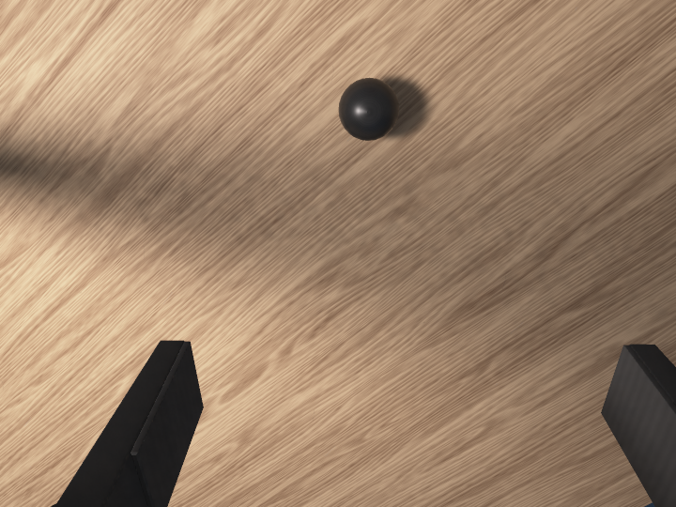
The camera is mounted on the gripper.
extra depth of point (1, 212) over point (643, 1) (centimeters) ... 8.4
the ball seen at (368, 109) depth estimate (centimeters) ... 32.6
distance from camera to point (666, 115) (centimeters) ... 35.5
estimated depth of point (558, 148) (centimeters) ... 36.8
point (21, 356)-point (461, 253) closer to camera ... point (461, 253)
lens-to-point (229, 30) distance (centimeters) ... 35.4
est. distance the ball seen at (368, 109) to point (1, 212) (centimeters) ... 32.5
